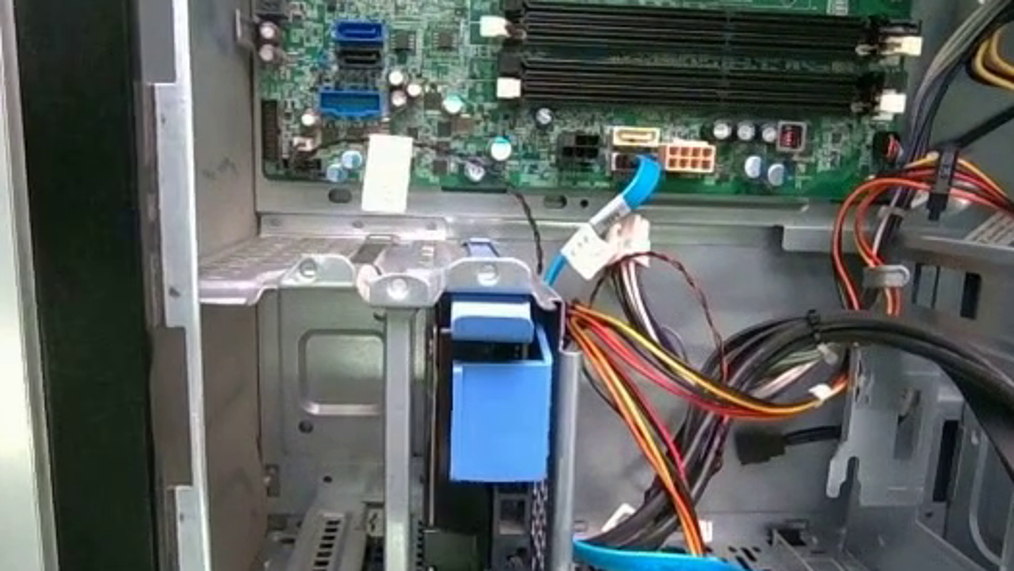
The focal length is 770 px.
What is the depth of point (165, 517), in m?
0.15
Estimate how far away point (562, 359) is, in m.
0.17
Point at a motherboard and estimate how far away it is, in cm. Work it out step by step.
Location: (550, 10)
Opposite edges: (257, 9), (909, 20)
Apparent size = √((909 − 257)² + (20 − 9)²) = 652 px
Real size ≈ 24.0 cm
Distance = focal length × real size ÷ apparent size = 770 × 24.0 ÷ 652 = 28.3 cm
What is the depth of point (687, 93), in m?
0.29
